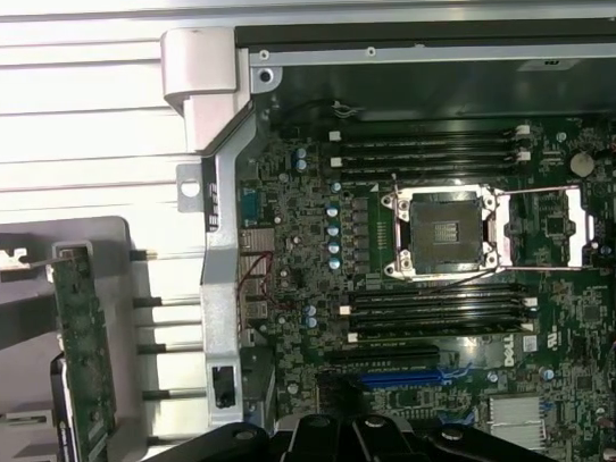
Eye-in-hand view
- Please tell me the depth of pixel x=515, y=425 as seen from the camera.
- From the viewpoint of this photo, pixel x=515, y=425 is 13.9 inches away.
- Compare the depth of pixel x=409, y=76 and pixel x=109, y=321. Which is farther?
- Between pixel x=409, y=76 and pixel x=109, y=321, the one lying at greater depth is pixel x=109, y=321.
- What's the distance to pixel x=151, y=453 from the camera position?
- Pixel x=151, y=453 has a depth from the camera of 14.7 inches.
